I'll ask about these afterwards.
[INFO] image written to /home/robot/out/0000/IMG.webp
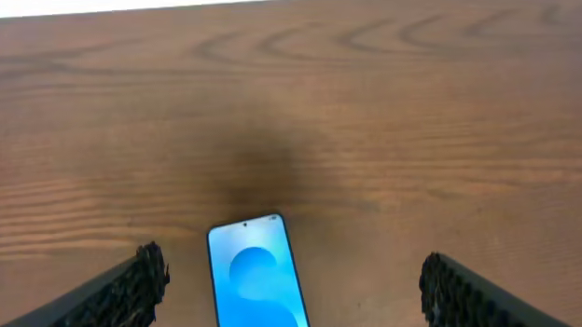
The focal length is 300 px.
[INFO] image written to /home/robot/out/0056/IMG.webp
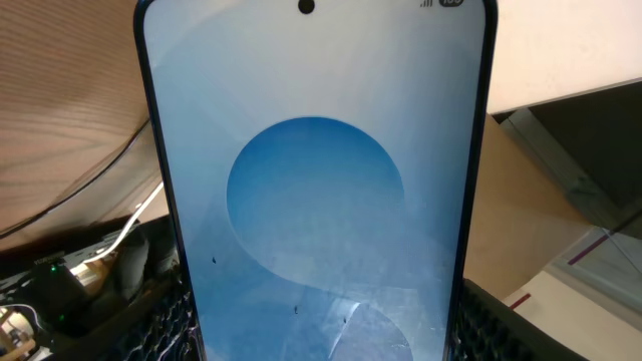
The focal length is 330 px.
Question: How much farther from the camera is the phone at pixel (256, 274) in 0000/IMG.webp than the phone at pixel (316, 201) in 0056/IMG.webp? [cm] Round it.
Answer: 19

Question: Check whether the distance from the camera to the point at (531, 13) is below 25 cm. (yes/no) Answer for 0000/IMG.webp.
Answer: no

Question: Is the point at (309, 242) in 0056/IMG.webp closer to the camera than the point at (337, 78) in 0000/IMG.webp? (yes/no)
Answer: yes

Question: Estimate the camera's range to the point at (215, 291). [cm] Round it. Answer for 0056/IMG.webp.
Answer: 9

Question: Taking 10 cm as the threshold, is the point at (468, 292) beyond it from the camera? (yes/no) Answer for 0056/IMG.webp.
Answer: no

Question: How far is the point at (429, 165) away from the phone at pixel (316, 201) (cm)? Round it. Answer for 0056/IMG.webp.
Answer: 3

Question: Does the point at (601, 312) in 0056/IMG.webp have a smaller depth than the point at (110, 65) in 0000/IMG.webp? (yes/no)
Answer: no

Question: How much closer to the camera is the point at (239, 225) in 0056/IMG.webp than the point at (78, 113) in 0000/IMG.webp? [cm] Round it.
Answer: 27

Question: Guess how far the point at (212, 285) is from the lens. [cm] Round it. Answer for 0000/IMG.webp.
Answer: 27

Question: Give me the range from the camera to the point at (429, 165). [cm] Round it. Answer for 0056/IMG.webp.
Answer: 7

